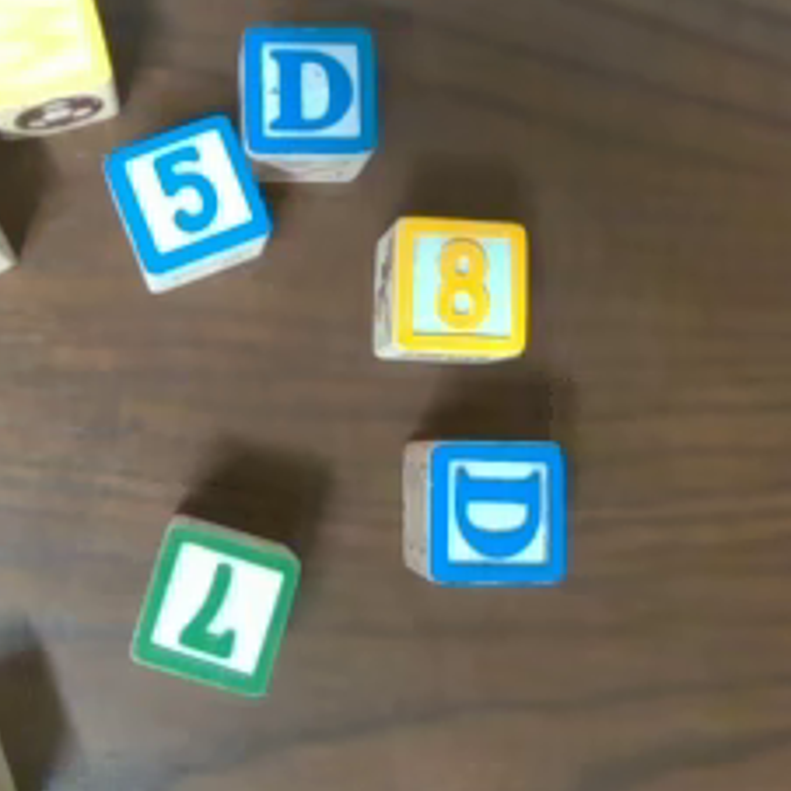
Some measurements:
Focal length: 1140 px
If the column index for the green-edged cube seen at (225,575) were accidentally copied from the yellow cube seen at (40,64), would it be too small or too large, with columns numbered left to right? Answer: Too small
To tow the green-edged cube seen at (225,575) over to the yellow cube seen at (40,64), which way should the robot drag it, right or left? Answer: Left
